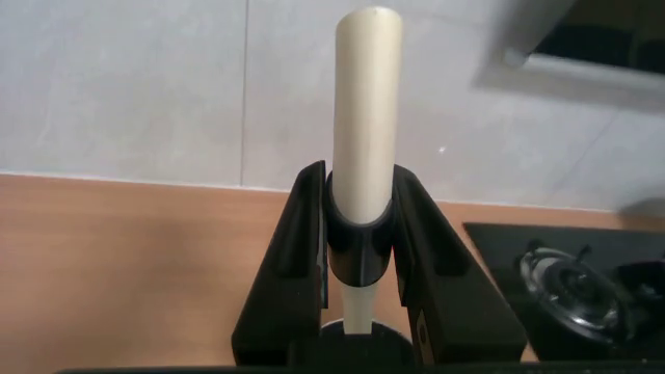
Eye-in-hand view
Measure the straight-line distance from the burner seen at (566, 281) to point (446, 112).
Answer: approximately 16.7 inches
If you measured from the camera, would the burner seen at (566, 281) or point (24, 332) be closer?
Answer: point (24, 332)
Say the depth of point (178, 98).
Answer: approximately 21.8 inches
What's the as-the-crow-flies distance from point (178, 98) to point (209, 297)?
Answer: approximately 12.8 inches
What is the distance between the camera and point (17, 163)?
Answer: approximately 23.3 inches
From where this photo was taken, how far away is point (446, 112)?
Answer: approximately 25.3 inches
